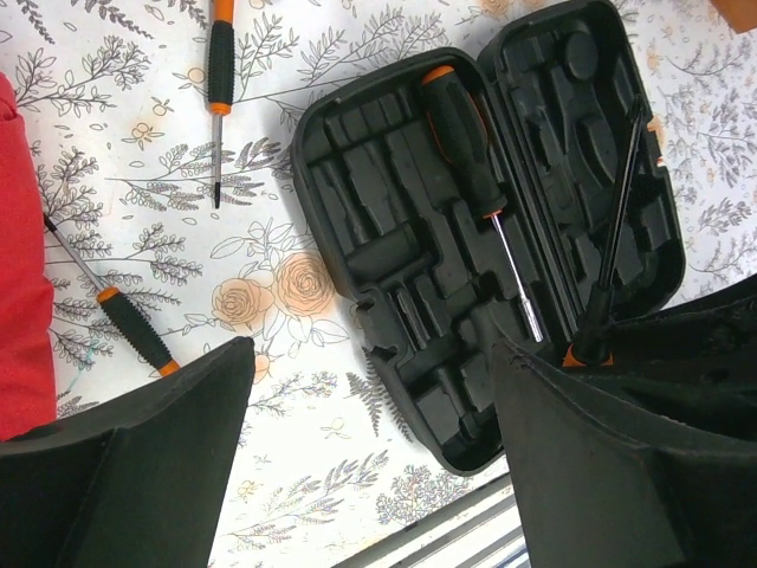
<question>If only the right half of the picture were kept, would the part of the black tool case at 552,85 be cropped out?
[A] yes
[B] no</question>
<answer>B</answer>
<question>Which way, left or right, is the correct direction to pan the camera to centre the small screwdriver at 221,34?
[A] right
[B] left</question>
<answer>B</answer>
